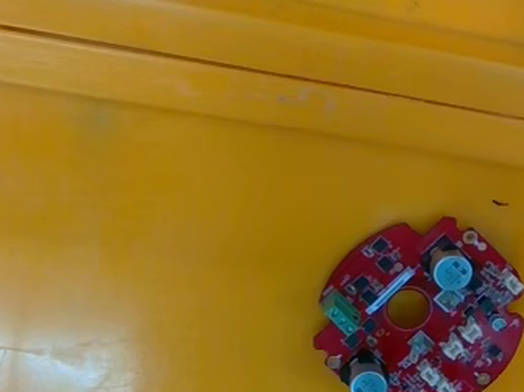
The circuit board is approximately eighty-seven millimetres in width.
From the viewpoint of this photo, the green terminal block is two hundred sixty-two millimetres away.
